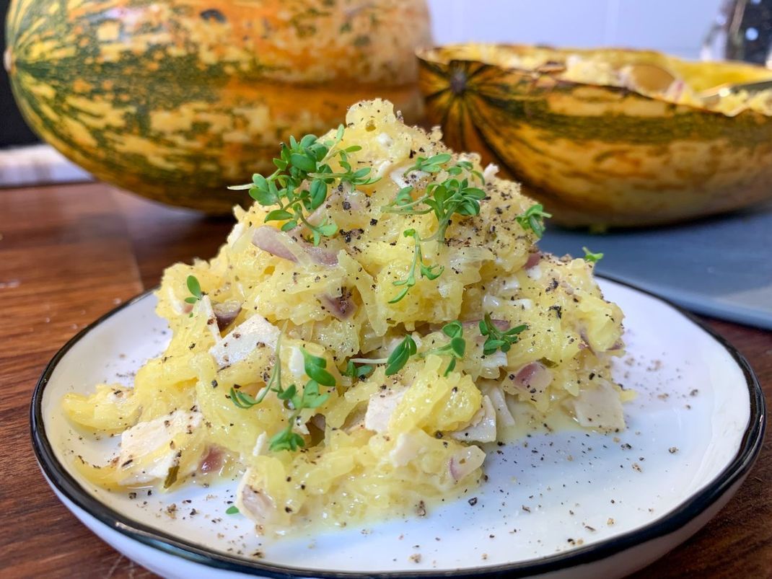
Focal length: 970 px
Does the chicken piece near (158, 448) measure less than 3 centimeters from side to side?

Yes

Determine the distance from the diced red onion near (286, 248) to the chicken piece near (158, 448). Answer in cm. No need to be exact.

6

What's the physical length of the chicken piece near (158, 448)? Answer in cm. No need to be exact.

2

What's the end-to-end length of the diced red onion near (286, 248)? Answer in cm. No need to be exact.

2

